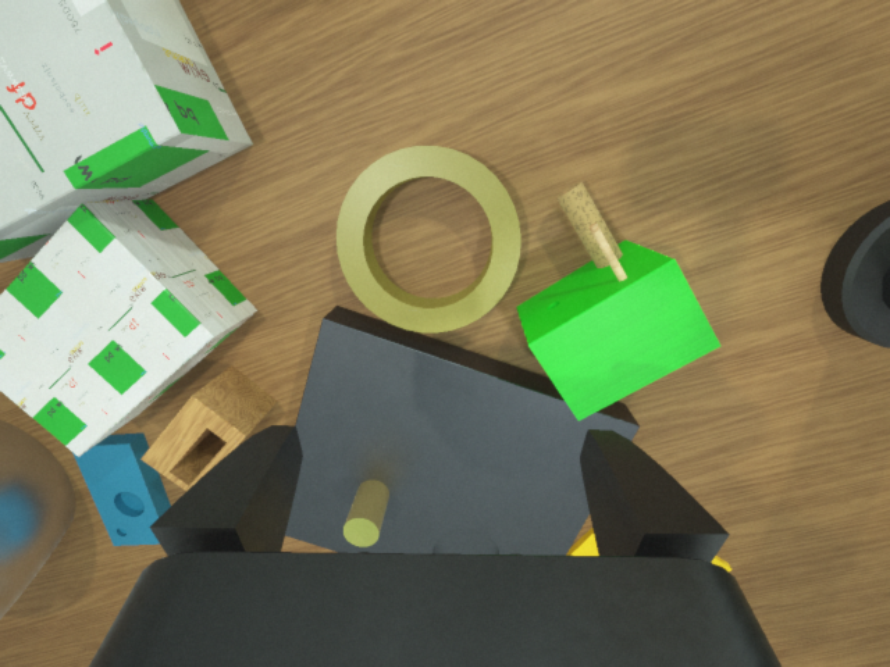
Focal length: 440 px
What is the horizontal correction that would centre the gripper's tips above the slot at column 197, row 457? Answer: roughly 0.189 m
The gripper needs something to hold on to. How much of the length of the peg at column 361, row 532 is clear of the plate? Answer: roughly 0.037 m
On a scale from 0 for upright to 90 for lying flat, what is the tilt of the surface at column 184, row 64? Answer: roughly 0 degrees
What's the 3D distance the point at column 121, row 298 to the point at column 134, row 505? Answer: roughly 0.205 m
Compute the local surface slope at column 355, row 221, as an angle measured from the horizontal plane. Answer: roughly 0 degrees
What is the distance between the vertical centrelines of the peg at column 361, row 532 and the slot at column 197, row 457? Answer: roughly 0.116 m
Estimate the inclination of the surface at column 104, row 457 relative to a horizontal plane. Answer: roughly 0 degrees
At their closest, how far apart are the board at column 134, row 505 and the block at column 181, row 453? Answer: roughly 0.037 m
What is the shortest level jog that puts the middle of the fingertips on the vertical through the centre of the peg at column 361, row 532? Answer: roughly 0.137 m
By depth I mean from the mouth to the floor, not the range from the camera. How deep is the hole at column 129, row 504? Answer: roughly 0.007 m
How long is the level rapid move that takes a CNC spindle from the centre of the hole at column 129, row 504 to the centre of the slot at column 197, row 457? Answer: roughly 0.113 m
